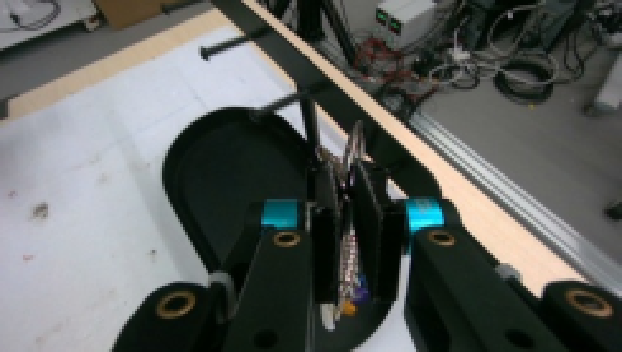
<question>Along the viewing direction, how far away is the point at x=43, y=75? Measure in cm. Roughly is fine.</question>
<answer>Maybe 149 cm.</answer>
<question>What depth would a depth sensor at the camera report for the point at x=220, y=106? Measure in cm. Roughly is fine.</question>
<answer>That's 43 cm.</answer>
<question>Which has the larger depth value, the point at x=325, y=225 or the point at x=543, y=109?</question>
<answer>The point at x=543, y=109 lies farther out.</answer>
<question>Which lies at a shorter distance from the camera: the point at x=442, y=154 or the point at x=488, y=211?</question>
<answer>The point at x=488, y=211, I think.</answer>
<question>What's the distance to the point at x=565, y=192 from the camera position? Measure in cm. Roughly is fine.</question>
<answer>I'd estimate 101 cm.</answer>
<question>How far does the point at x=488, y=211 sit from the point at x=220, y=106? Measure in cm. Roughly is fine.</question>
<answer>That's roughly 35 cm.</answer>
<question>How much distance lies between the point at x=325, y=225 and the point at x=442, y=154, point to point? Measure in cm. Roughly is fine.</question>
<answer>About 114 cm, straight-line.</answer>
